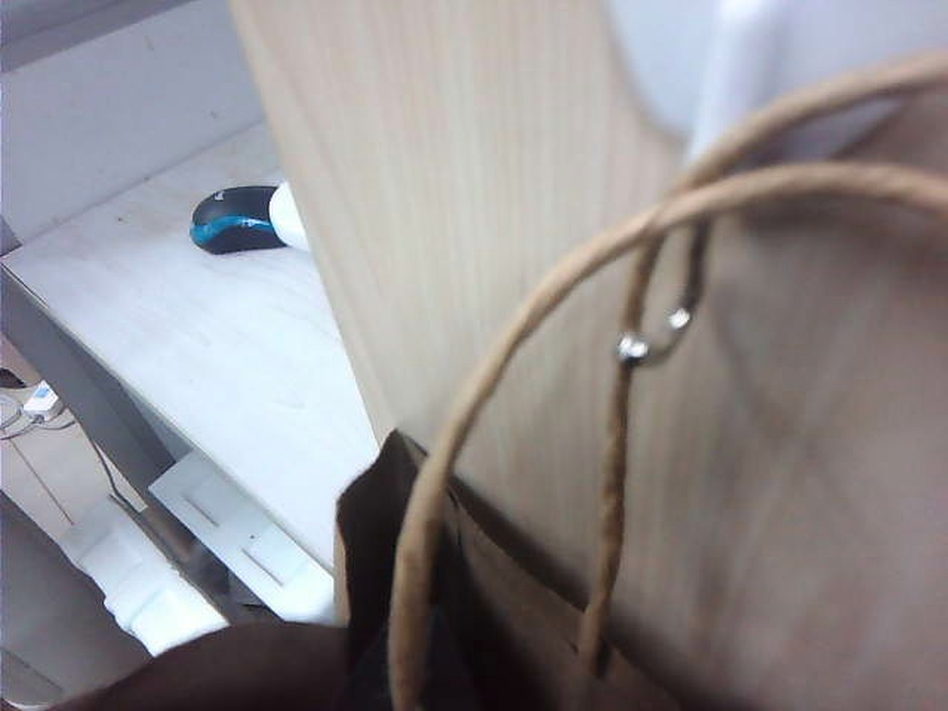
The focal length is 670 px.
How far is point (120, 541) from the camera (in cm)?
65.4
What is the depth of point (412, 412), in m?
0.159
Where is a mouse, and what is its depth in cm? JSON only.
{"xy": [231, 218], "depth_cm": 51.3}
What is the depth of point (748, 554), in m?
0.109
